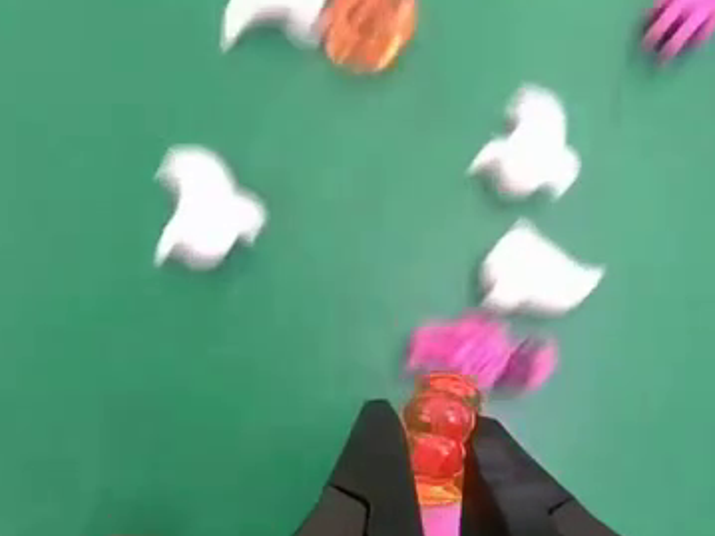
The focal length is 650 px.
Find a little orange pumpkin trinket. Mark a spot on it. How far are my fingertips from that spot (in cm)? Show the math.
Where the fingertips would meet: at (436, 446), depth ≈ 10.9 cm
Little orange pumpkin trinket: at (369, 16), depth ≈ 17.9 cm
Forward = object depth − fingertip depth = 17.9 − 10.9 = 7.0 cm
Right of the fingertips ≈ -1.2 cm
Down from the fingertips ≈ -10.7 cm
Straight-line distance = √(forward² + right² + down²) = √(7.0² + (-1.2)² + (-10.7)²) = 12.8 cm
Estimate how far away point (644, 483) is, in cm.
16.7
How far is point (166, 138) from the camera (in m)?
0.172
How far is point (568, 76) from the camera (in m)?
0.190
